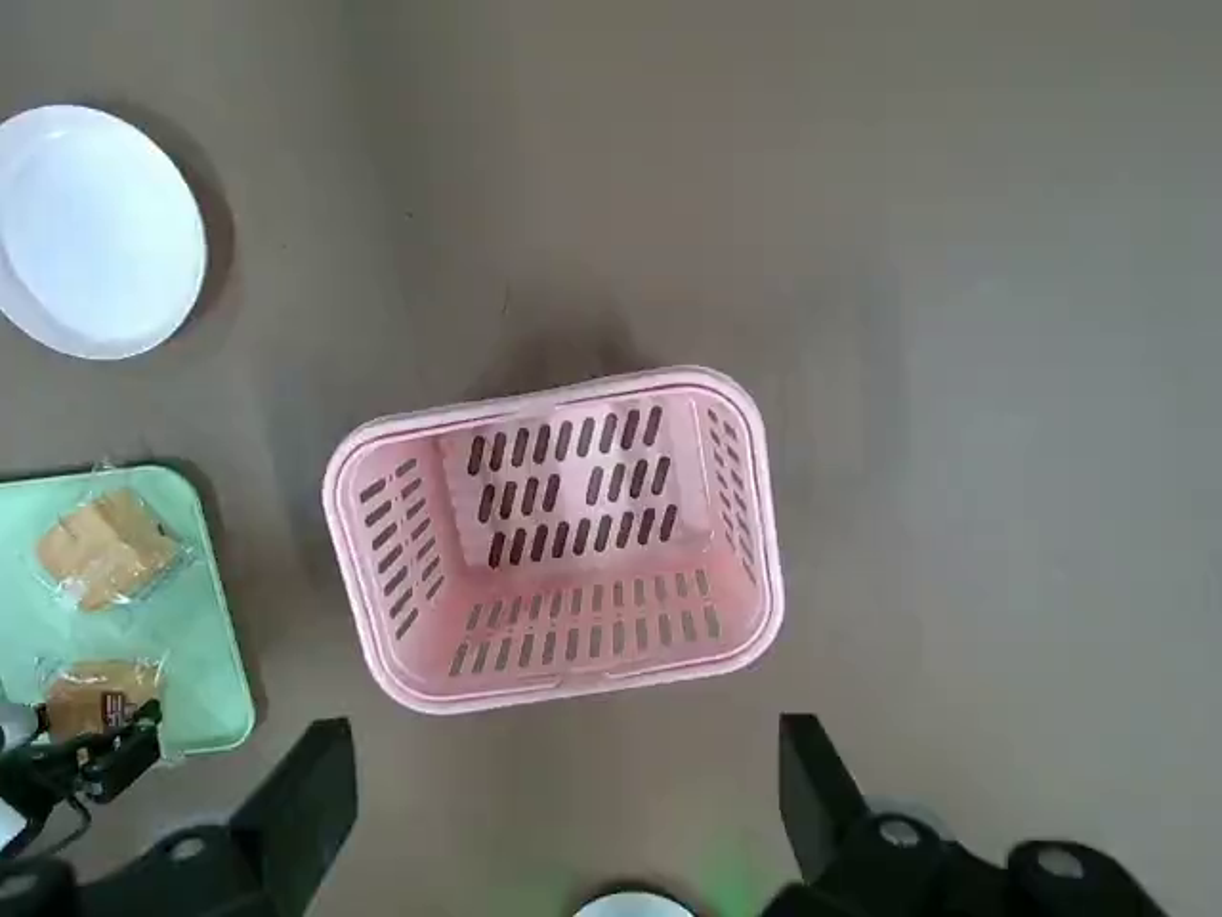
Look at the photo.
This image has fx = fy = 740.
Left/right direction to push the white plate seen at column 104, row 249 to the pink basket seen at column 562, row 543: right.
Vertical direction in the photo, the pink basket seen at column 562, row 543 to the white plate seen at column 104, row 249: up.
